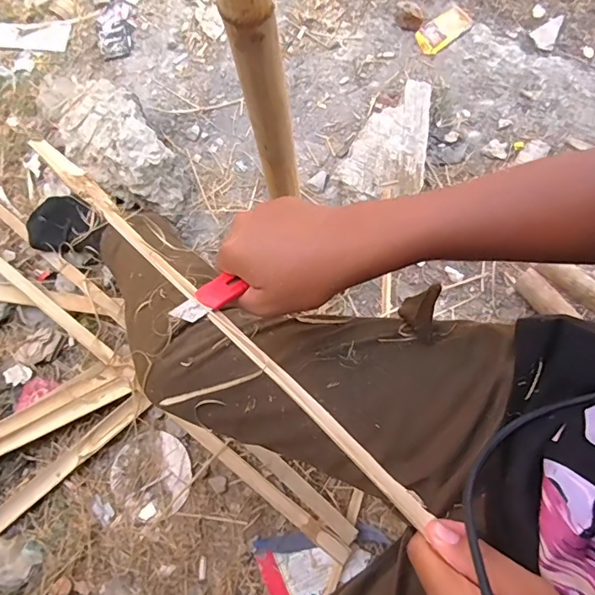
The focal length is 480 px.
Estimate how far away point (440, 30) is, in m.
0.929
